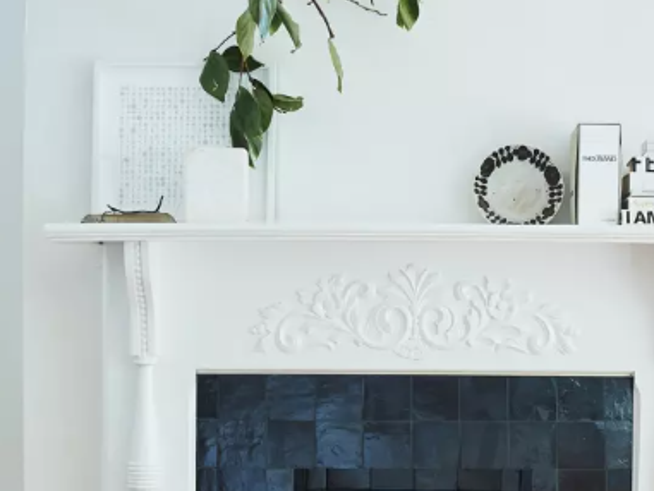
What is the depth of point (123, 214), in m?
2.30
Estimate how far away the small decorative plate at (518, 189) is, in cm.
241.2
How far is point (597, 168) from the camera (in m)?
2.33
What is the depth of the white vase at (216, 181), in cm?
231.6
